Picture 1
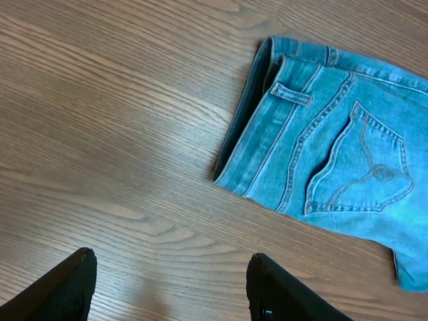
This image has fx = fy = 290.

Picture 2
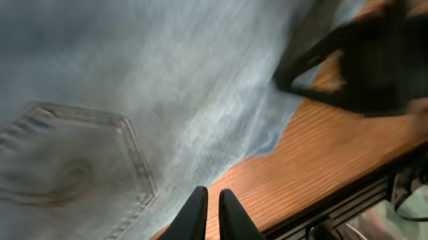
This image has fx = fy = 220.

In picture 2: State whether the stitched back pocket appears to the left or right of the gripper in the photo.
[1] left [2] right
1
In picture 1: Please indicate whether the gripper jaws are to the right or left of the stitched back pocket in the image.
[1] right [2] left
2
